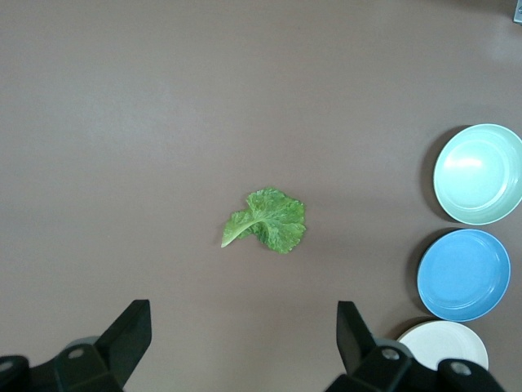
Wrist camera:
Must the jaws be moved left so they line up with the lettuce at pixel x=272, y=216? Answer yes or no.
no
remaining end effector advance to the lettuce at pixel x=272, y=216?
about 17.5 in
